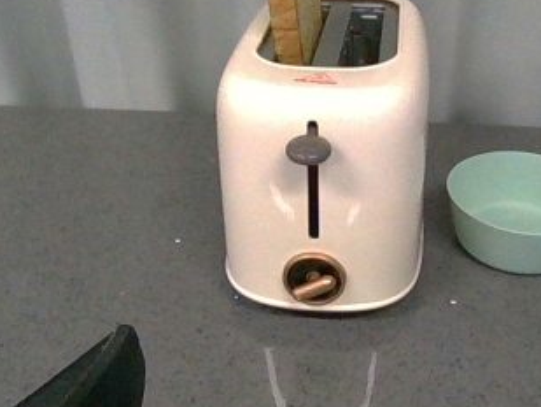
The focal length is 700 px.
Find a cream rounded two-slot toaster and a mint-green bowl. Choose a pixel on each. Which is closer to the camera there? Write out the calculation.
Cream rounded two-slot toaster: pixel (321, 141), depth ≈ 37.5 cm
Mint-green bowl: pixel (526, 211), depth ≈ 57.1 cm
Depths: 37.5 < 57.1
Answer: cream rounded two-slot toaster
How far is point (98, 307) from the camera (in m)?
0.471
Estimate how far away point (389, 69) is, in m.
0.408
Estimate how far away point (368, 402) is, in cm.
40.8
